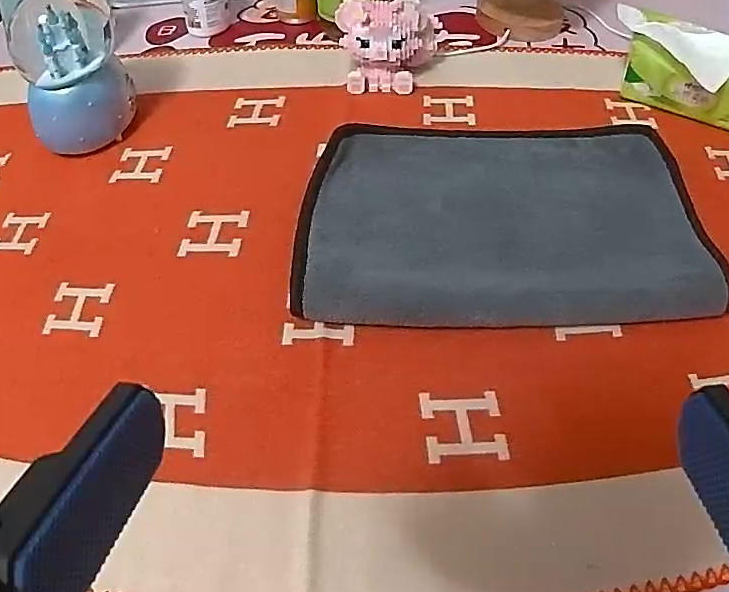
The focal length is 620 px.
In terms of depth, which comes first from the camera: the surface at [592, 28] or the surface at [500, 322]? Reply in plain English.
The surface at [500, 322], by the look of it.
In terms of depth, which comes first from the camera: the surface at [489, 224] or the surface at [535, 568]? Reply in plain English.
The surface at [535, 568], by the look of it.
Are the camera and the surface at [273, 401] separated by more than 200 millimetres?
yes
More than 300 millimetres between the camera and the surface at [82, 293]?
yes
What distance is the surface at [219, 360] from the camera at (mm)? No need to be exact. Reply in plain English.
It's roughly 384 millimetres from the lens.
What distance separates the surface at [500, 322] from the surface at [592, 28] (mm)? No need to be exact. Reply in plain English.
Just about 438 millimetres.
